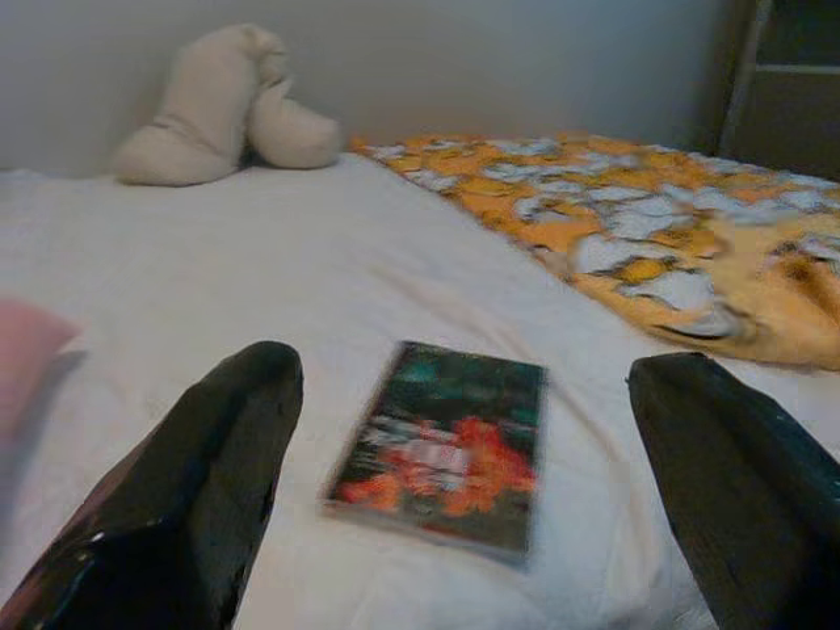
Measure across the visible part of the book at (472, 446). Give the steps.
Physical span: about 14.3 cm
Endpoints: (366, 410), (538, 469)
Span in pixels = sqrt((538 - 366)^2 + (469 - 410)^2) = 182 px
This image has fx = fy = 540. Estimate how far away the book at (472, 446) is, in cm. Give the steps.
Distance from the camera = focal length * physical span / span in pixels = 540 * 14.3 / 182 = 42.4 cm
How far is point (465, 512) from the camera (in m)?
0.355
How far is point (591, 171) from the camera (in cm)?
114.9
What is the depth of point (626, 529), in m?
0.371
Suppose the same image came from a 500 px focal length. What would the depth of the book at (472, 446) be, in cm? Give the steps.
Distance from the camera = focal length * physical span / span in pixels = 500 * 14.3 / 182 = 39.3 cm
